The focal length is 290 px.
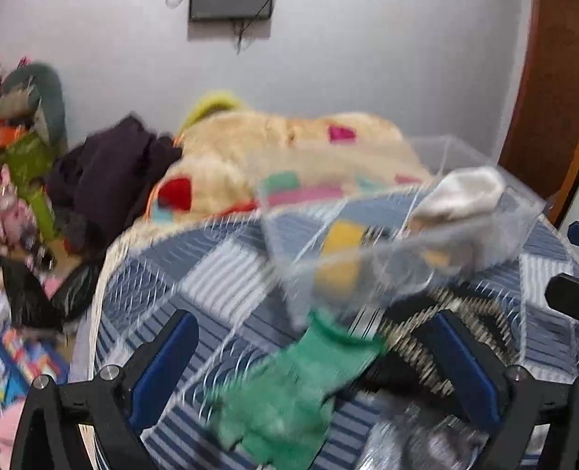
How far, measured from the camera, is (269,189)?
30.6 centimetres

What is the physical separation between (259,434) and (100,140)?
732 millimetres

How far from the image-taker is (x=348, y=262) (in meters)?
0.167

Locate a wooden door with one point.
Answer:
(556,72)

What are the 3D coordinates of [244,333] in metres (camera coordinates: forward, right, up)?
(0.206, -0.035, -0.074)

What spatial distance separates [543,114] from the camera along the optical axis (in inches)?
51.77

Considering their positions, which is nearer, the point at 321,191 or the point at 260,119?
the point at 321,191

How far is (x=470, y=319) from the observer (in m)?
0.144

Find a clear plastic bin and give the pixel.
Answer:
(407, 253)

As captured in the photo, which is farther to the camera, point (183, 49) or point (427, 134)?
point (427, 134)

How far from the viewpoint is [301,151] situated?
0.285 metres

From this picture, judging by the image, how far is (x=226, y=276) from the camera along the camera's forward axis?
0.250 meters

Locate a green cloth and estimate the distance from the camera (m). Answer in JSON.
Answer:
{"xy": [296, 397], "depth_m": 0.143}

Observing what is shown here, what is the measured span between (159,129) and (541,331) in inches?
64.93

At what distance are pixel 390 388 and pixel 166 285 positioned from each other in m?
0.205

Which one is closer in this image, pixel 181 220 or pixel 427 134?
pixel 181 220

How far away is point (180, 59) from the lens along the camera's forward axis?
3.814ft

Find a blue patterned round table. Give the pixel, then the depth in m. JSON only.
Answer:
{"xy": [221, 267], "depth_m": 0.259}

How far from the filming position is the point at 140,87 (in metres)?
1.186

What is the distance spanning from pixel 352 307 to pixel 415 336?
0.233 ft

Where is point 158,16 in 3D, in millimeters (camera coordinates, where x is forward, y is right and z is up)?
(981, -676, 1062)

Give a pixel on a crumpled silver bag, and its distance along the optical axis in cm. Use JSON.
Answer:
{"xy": [407, 457], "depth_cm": 10.8}

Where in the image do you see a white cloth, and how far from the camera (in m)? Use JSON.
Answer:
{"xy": [463, 197], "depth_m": 0.209}
